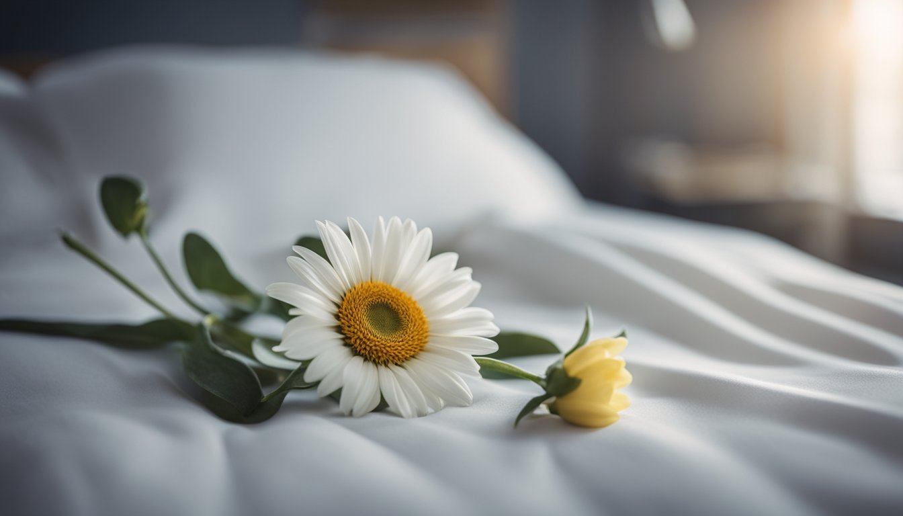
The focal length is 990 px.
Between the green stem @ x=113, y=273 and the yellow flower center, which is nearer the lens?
The yellow flower center.
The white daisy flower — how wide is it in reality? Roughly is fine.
Approx. 3 in.
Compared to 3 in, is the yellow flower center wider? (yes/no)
No.
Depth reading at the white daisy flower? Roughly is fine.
Approx. 15 in.
